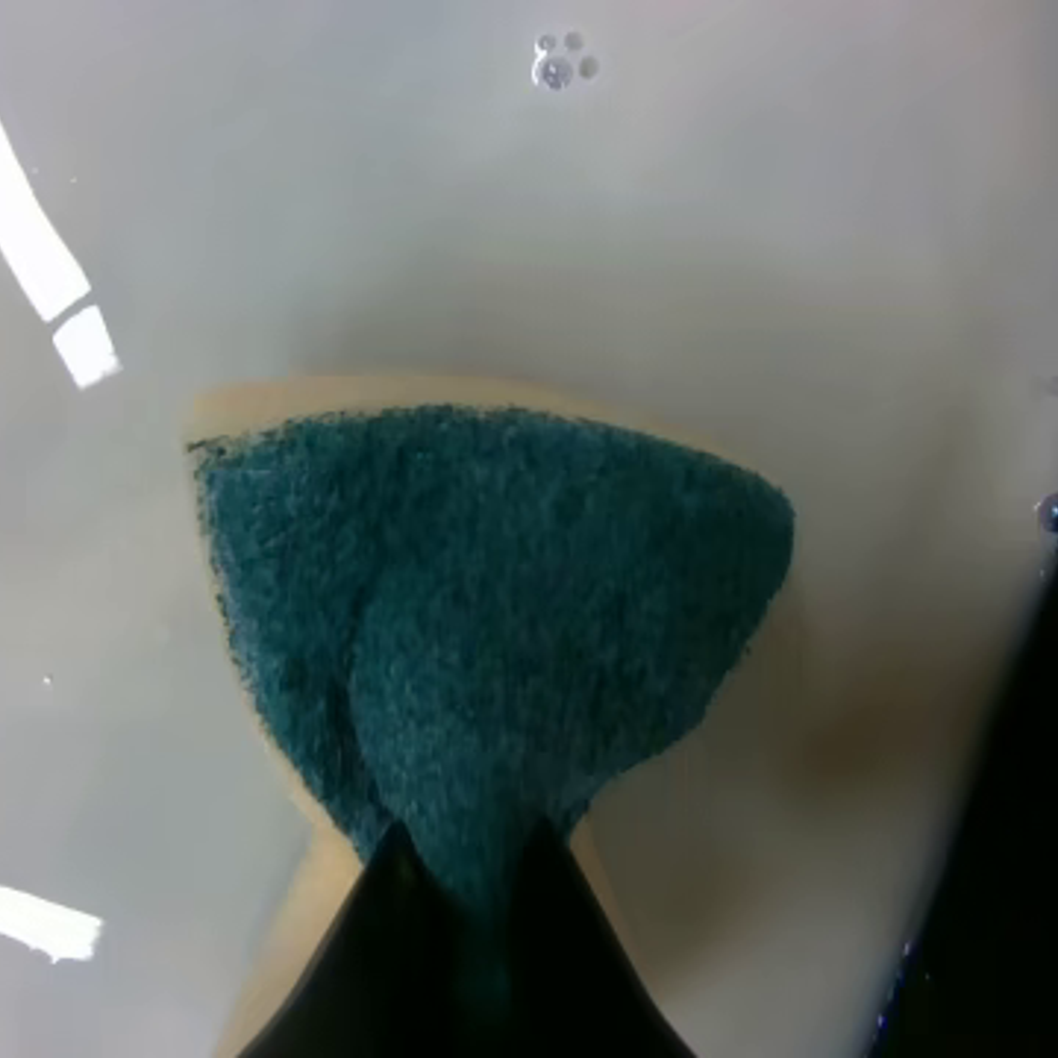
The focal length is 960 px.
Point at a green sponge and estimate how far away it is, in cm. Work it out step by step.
Location: (498, 571)
Opposite edges: (280, 747), (604, 427)
Apparent size = sqrt((604 - 280)^2 + (747 - 427)^2) = 455 px
Physical size ≈ 4.8 cm
Depth = focal length * physical size / apparent size = 960 * 4.8 / 455 = 10.1 cm
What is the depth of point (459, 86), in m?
0.115
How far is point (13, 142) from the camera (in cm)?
11.1
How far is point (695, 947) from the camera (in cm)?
13.2
